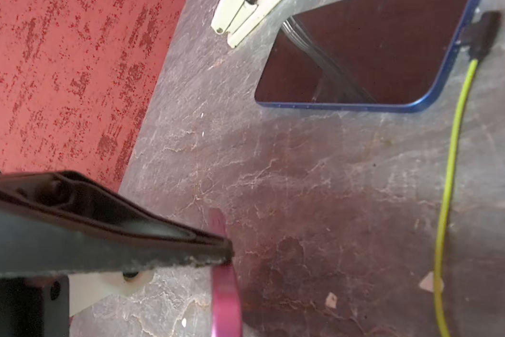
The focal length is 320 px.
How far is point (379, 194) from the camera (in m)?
0.164
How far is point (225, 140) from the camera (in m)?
0.310
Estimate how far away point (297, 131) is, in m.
0.231
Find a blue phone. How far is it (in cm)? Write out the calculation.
Pixel: (373, 37)
Edges: (254, 94), (501, 18)
Size in pixels = sqrt((501 - 254)^2 + (94 - 18)^2) = 258 px
Real size ≈ 16.0 cm
Distance from the camera = focal length * real size / size in pixels = 320 * 16.0 / 258 = 19.8 cm
